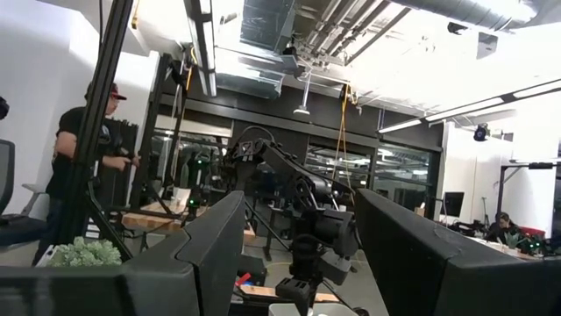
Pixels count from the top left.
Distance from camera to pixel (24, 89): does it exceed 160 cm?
Yes.

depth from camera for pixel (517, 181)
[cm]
364.5 cm or so.

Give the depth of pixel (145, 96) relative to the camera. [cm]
346.5 cm.

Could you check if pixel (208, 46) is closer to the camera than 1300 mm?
No.

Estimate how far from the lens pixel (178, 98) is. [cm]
Pixel (178, 98) sits about 370.7 cm away.

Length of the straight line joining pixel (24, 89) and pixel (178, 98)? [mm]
Just about 1514 mm.

